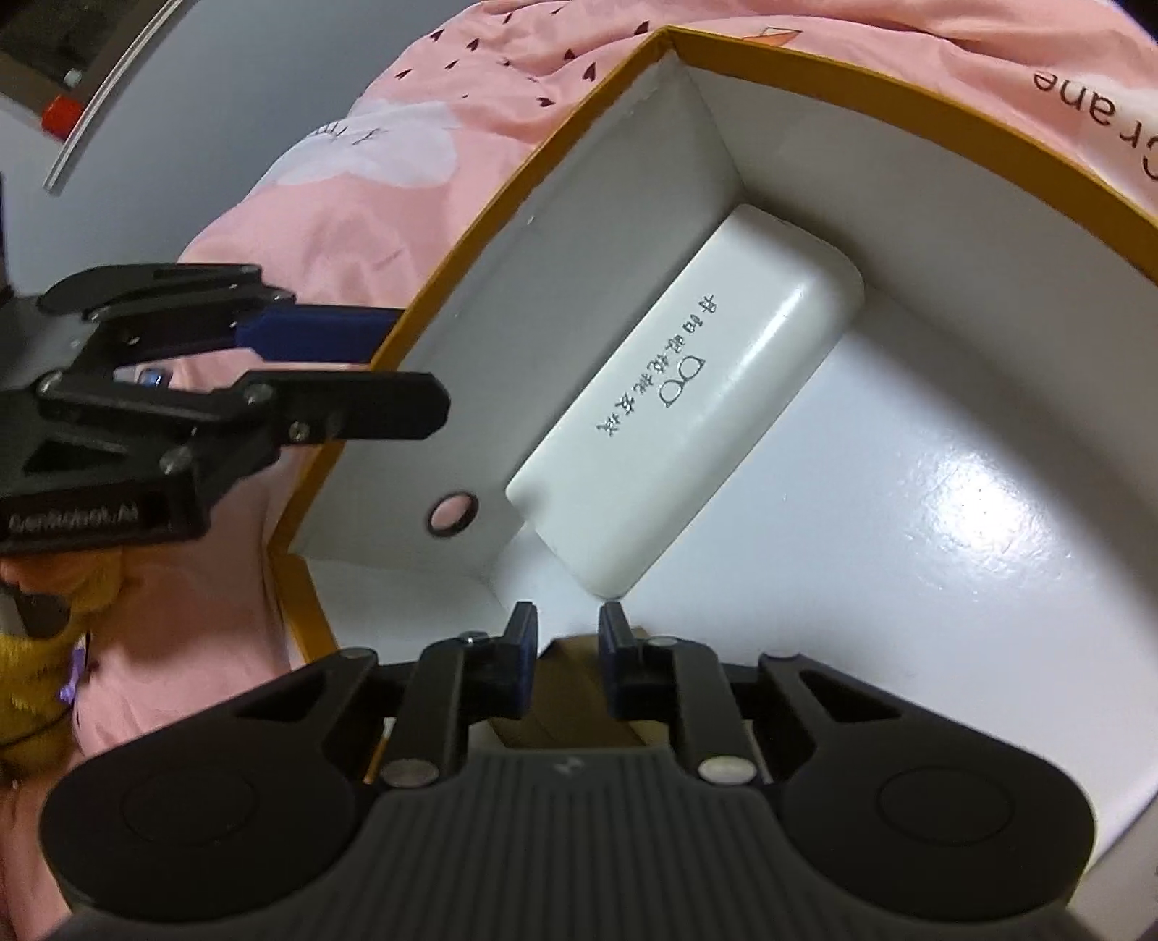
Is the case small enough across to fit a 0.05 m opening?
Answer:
no
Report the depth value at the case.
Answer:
0.192 m
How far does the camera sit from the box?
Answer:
0.084 m
